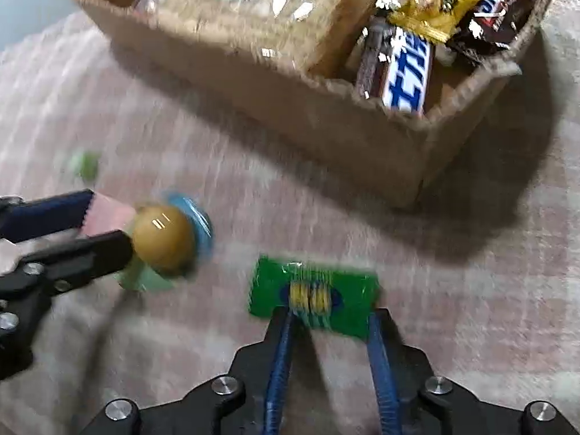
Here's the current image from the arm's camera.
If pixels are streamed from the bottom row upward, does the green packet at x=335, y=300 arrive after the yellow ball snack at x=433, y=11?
No.

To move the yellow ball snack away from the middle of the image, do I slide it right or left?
Right.

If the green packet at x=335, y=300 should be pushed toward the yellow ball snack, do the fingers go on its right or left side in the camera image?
Left.

